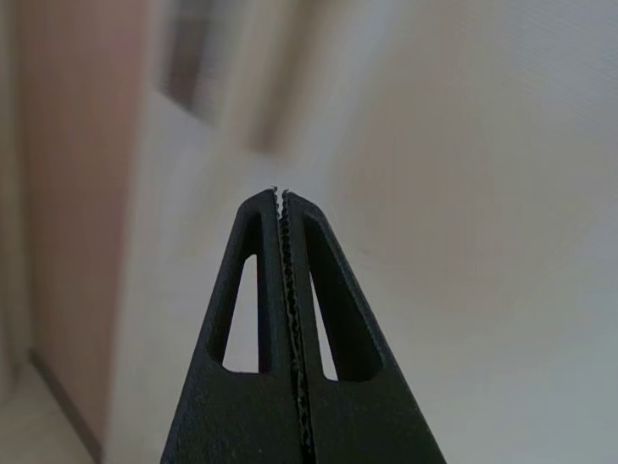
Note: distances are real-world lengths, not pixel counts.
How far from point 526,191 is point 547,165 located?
0.52 inches

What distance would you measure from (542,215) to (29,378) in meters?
0.982

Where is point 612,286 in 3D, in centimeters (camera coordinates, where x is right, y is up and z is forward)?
(11.6, -2.1, 23.1)

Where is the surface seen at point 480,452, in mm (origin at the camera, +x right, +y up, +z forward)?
(90, -118, 307)

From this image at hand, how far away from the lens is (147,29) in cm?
40.9

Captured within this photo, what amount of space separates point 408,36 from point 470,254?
0.332ft

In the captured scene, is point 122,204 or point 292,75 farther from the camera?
point 122,204

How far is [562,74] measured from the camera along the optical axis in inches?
8.32

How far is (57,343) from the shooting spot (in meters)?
0.846

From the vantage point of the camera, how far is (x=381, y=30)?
24.8 centimetres

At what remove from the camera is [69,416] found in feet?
3.020

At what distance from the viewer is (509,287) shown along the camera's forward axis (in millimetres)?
257

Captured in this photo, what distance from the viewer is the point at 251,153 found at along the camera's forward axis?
33.2cm

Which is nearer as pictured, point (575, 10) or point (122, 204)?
point (575, 10)

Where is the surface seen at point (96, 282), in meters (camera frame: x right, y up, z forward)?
(-0.268, -0.064, 0.656)

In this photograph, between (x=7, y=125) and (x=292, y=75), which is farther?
(x=7, y=125)

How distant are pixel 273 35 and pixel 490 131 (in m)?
0.120

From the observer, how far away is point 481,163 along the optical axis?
243 mm

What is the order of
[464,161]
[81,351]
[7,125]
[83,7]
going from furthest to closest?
1. [81,351]
2. [7,125]
3. [83,7]
4. [464,161]

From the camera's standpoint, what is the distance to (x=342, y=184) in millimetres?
296

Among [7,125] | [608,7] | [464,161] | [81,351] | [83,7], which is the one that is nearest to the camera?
[608,7]

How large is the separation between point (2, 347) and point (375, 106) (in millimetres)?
848

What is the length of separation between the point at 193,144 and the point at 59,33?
0.829 feet
